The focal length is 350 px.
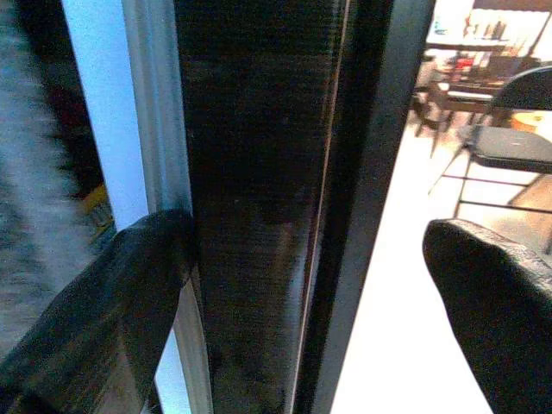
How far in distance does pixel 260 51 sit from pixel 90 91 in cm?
4.6

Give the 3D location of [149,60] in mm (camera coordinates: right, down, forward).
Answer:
(-28, -32, 77)

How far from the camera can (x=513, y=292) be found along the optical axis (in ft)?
0.216

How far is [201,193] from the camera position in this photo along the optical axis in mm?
78

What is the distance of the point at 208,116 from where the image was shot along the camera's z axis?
0.070 m

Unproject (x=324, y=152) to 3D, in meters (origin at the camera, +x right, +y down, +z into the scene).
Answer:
(0.010, -0.011, 0.073)

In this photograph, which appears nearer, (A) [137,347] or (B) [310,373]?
(A) [137,347]

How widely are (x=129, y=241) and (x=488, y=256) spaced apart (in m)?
0.075

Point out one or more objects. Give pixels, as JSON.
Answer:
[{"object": "folding chair", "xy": [508, 129]}]

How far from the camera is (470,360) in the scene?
3.15 inches

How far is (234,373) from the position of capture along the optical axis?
10.9 centimetres

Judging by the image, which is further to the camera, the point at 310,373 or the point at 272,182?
the point at 310,373

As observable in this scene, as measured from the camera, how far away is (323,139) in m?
0.072

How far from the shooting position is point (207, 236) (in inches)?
3.28

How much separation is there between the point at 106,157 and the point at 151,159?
14mm

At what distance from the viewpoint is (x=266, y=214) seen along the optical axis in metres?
0.079

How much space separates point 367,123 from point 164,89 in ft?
0.152

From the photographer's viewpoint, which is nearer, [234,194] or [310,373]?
[234,194]
